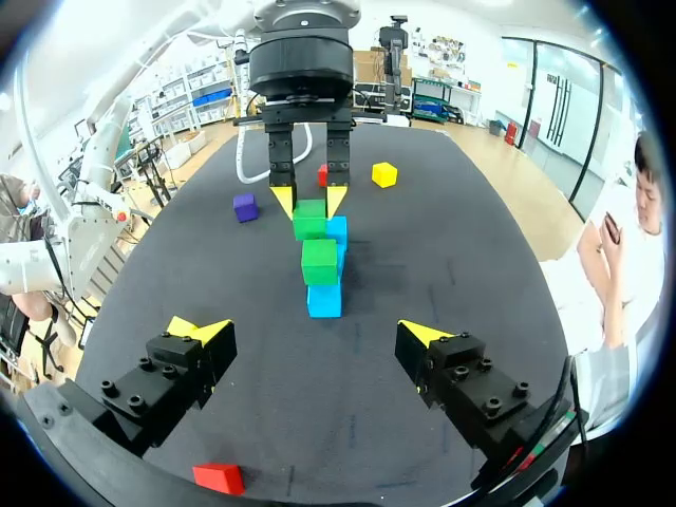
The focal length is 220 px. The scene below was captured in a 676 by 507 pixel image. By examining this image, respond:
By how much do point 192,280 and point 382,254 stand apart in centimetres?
23.9

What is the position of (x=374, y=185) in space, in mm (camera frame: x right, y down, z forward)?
(86, -102, 364)

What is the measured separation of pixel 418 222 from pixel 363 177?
137mm

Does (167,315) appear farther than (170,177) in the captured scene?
No

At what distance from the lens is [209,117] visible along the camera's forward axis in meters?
3.54

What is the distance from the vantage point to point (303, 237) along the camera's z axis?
21.9cm

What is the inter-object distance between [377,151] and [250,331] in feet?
1.43

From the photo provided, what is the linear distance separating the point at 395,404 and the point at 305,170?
39.4cm

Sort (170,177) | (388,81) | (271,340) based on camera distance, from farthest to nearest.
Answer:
(170,177)
(388,81)
(271,340)

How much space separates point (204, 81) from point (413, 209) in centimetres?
480.6

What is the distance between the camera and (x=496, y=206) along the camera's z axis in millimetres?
318

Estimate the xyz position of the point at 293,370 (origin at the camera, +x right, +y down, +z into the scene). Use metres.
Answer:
(-0.027, 0.111, 0.175)

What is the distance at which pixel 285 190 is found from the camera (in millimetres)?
200

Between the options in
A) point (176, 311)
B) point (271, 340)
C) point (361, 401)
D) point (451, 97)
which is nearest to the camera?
point (361, 401)

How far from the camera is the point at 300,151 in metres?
0.47

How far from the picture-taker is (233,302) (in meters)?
0.23

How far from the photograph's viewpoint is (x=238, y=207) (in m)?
0.30

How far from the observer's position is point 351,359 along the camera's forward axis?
0.591ft

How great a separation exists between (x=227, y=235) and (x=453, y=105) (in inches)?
194.80

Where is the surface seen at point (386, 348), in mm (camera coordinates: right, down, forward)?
(57, 94, 185)

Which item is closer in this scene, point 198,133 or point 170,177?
point 170,177

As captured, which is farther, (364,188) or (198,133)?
(198,133)

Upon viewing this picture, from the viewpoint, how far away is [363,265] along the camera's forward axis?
0.25 meters
